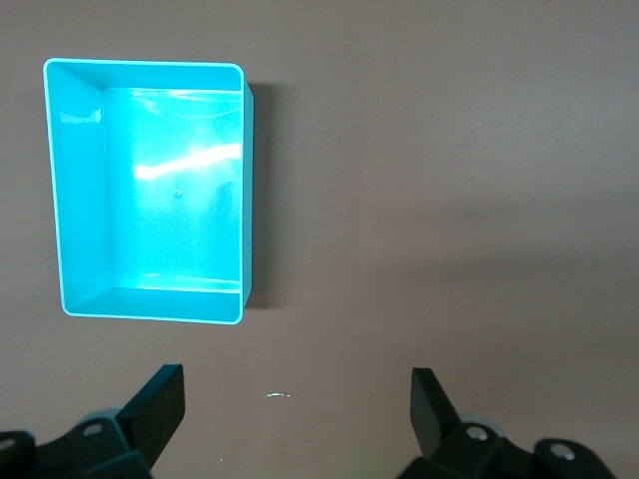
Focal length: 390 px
(1) distance from camera to the bin at (150, 190)?
Solution: 57.9 cm.
(2) What's the depth of the spot at pixel (215, 143) in this frame?
Solution: 56.4 cm.
(3) Is distance camera to the spot at pixel (159, 70) smaller than 20 cm? Return a boolean.
Solution: False
(4) How far off is the spot at pixel (203, 437) from whoever took this picture?
Solution: 64.9 cm.
